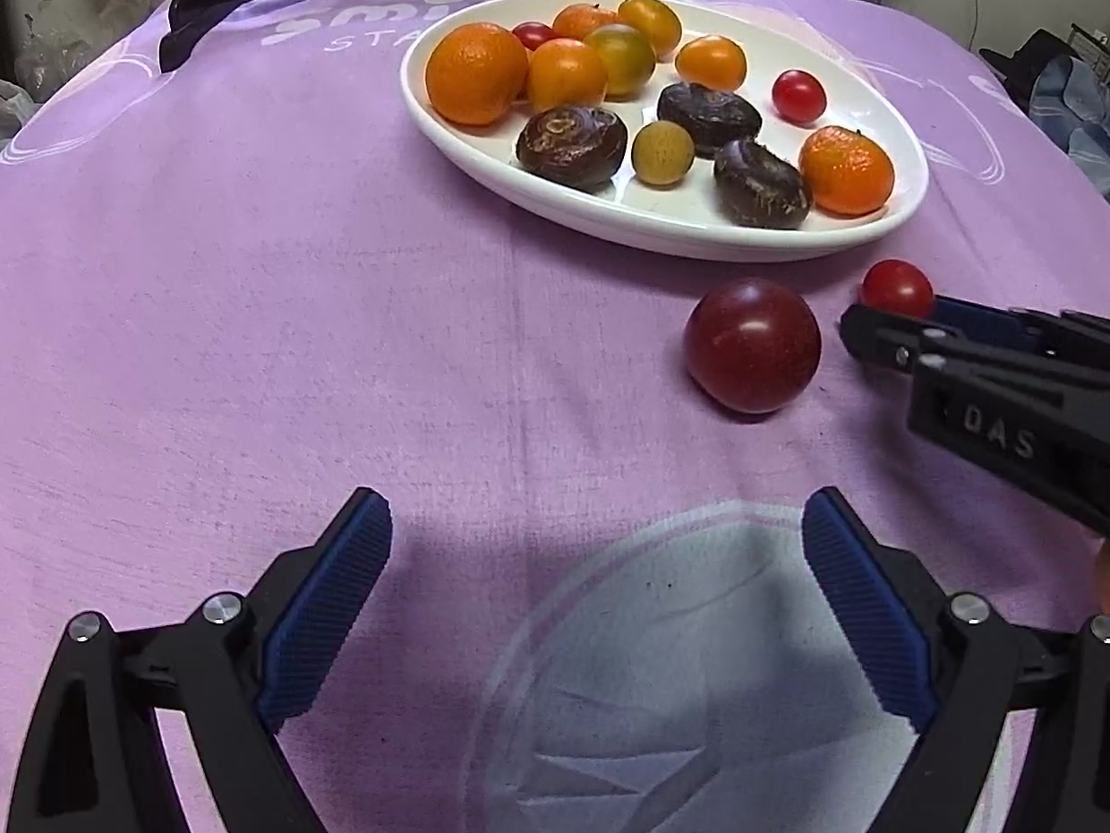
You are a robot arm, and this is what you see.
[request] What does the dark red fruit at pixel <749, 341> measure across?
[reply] The dark red fruit at pixel <749, 341> measures 39 mm across.
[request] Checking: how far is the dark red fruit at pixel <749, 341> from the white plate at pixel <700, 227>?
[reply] The distance separating the dark red fruit at pixel <749, 341> and the white plate at pixel <700, 227> is roughly 39 mm.
